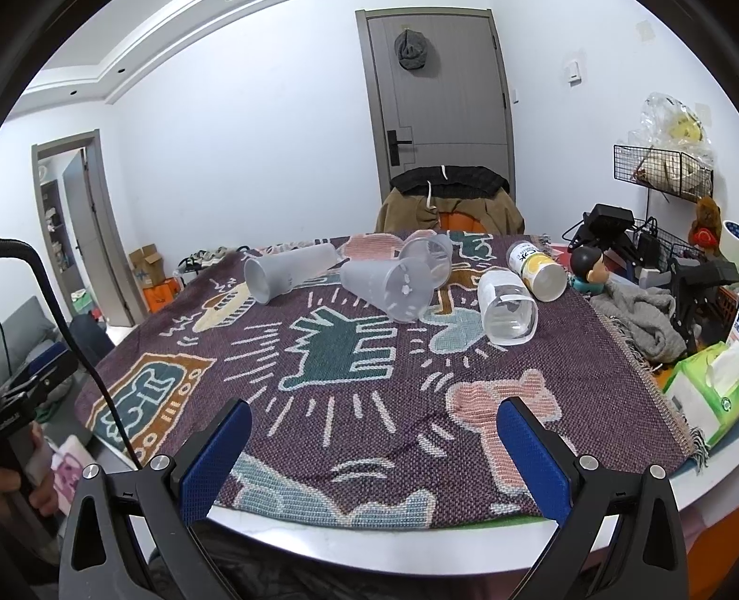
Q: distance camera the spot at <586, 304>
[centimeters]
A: Its depth is about 32.8 cm.
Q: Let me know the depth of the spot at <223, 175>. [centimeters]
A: About 181.2 cm from the camera.
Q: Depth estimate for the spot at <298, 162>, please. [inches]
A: Maybe 68.8 in.
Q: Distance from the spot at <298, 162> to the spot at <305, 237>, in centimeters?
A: They're about 54.0 cm apart.
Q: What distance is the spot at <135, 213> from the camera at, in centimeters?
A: The depth is 199.4 cm.
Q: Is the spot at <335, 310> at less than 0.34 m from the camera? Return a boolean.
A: false
